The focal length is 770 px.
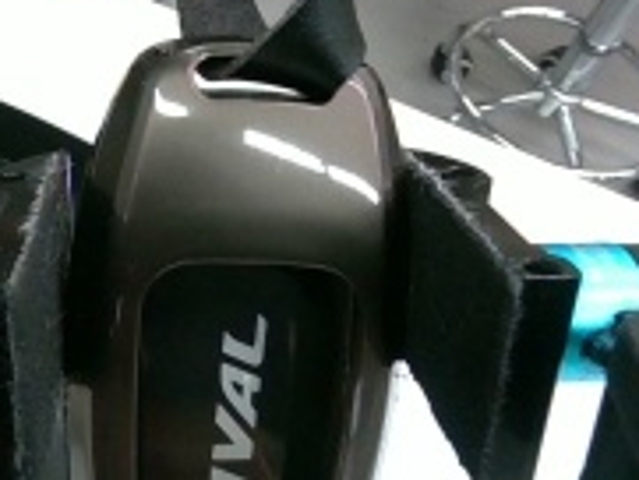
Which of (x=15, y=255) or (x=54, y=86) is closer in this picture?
(x=15, y=255)

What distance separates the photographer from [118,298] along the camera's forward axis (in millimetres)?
92

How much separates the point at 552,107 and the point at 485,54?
16.5cm

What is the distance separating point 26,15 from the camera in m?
0.298

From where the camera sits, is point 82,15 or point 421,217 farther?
point 82,15

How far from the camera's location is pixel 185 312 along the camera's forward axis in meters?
0.094

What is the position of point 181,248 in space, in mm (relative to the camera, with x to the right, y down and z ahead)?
(-17, 1, 92)

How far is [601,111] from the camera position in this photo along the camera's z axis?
4.374 ft

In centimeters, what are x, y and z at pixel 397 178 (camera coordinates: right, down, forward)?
(0.9, -0.8, 10.3)

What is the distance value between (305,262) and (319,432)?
0.90 inches

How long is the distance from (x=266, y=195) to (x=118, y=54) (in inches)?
8.94

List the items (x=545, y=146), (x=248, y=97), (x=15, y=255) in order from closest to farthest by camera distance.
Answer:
(x=15, y=255) < (x=248, y=97) < (x=545, y=146)

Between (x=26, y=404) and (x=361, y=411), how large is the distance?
4.3cm

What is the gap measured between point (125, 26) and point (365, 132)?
0.772 feet

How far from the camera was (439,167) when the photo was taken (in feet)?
0.341

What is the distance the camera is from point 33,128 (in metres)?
0.226

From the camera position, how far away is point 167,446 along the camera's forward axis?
0.321ft

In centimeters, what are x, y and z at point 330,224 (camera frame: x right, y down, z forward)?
(0.1, -0.2, 9.6)

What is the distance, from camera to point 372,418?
0.102m

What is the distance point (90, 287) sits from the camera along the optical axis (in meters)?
0.094

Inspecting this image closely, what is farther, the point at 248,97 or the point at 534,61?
the point at 534,61

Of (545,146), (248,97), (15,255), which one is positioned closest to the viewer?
(15,255)
